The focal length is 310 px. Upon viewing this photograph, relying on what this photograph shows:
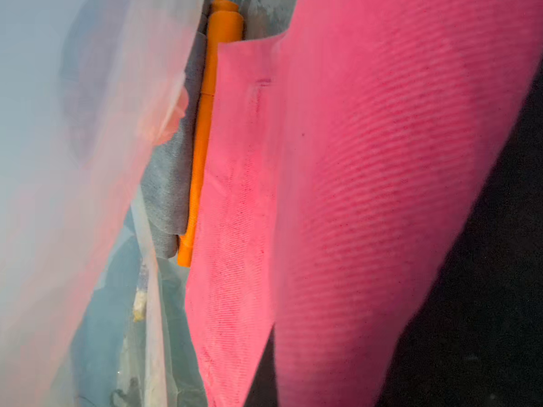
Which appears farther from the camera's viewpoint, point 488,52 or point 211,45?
point 211,45

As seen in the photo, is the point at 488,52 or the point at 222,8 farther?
the point at 222,8

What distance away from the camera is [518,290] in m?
0.079

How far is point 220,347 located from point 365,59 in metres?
0.164

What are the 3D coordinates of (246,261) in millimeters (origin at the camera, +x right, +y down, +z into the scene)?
(-12, 28, 168)

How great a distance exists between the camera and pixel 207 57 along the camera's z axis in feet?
0.942

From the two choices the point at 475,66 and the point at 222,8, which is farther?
the point at 222,8

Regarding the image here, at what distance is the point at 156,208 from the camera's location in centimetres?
32.0

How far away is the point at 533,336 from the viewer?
3.01 inches

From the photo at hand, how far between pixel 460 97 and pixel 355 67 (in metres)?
0.022

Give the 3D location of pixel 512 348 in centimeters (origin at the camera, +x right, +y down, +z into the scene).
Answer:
(6.4, 3.6, 8.0)

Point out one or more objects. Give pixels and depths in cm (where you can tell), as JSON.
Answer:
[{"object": "orange trousers", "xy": [207, 96]}, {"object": "hot pink trousers", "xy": [382, 144], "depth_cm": 5.8}]

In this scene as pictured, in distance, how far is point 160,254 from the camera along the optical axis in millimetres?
349

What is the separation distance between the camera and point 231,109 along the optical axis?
0.200m

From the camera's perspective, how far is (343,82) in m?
0.065

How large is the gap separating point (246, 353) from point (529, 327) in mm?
117

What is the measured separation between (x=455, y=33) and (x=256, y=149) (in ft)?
0.422

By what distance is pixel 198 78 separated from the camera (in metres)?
0.290
